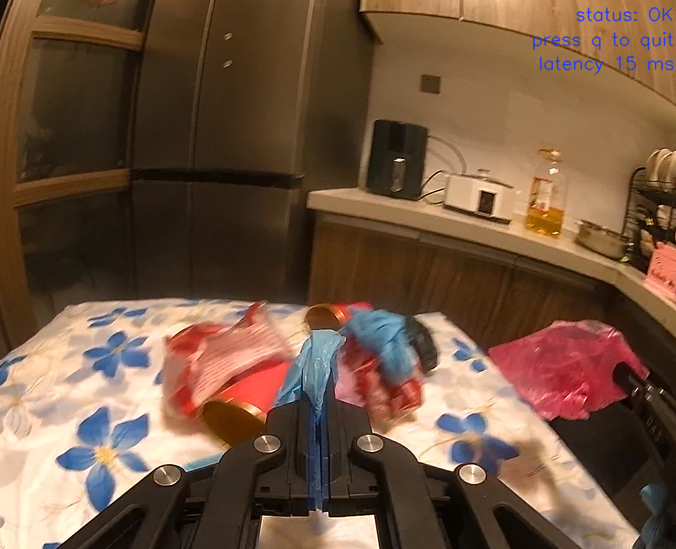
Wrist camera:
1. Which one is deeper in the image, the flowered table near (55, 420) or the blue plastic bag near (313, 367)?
flowered table
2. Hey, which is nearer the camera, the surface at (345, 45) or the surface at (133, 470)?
surface at (133, 470)
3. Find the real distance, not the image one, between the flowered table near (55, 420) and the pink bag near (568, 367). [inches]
18.0
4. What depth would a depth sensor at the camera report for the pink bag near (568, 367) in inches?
8.2
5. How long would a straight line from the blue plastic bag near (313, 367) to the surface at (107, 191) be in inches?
52.3
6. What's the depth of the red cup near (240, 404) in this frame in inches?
8.9
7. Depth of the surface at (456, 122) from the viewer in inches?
50.0
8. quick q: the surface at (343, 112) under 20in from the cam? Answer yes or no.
No
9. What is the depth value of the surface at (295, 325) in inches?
19.4
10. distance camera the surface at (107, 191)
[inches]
40.3
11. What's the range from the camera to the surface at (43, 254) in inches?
31.2
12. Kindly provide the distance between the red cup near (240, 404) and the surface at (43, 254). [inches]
44.1
